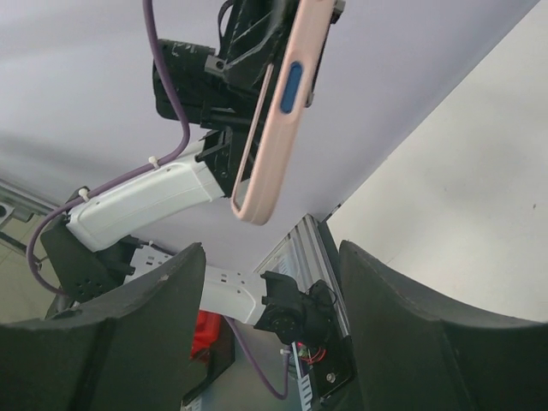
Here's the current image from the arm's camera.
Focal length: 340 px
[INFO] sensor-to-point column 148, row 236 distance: 31.9 in
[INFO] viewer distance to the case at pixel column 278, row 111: 4.8 in
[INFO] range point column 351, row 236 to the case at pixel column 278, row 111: 21.6 in
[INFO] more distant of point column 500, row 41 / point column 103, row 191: point column 500, row 41
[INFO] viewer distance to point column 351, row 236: 25.4 in
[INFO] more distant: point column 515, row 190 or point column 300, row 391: point column 300, row 391
